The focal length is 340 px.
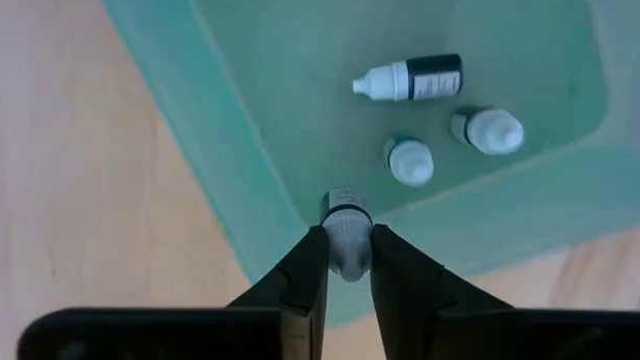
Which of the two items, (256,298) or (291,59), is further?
(291,59)

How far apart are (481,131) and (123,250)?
0.679 ft

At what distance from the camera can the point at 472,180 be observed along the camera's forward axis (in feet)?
0.572

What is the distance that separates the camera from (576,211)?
0.572 ft

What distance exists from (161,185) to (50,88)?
78 mm

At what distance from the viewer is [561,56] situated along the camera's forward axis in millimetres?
156

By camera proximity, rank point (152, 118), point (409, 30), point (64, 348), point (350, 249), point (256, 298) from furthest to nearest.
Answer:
point (152, 118) > point (409, 30) > point (350, 249) > point (256, 298) > point (64, 348)

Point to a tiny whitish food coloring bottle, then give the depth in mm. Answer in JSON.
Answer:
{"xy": [347, 225], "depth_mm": 98}

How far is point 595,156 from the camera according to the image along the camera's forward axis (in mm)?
166

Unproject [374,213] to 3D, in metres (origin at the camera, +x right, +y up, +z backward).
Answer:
(0.030, -0.018, -0.183)

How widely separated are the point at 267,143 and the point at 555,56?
0.476ft

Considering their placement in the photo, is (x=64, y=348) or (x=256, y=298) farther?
(x=256, y=298)

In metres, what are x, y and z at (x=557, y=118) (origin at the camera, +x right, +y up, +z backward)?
(0.116, 0.030, -0.163)

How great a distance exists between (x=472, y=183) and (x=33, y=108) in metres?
0.243

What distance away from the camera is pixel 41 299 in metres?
0.218

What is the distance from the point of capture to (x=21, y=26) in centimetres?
17.4

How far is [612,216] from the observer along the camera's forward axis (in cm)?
17.3

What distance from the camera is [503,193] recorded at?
175 mm
